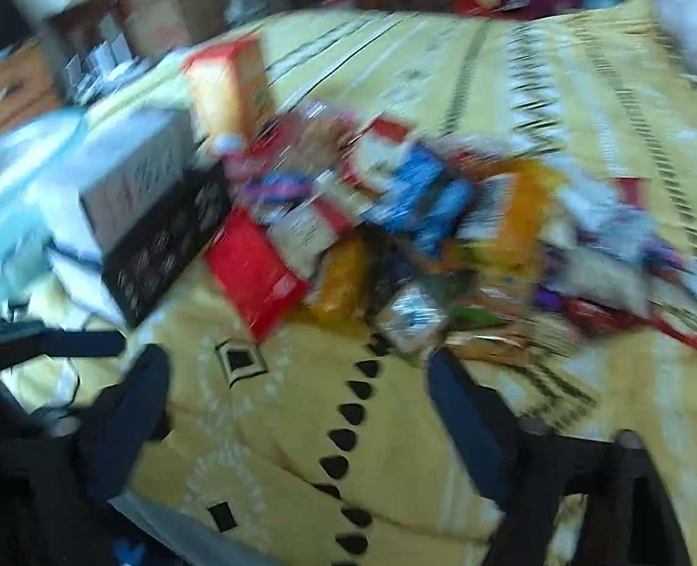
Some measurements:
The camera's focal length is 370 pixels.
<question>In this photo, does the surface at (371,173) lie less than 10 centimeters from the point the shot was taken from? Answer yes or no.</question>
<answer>no</answer>
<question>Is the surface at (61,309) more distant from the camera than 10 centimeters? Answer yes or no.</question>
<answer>yes</answer>
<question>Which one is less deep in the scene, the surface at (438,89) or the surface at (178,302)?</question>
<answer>the surface at (178,302)</answer>
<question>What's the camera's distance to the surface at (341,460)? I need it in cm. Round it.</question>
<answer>20 centimeters</answer>
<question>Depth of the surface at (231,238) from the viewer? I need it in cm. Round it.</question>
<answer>30 centimeters</answer>
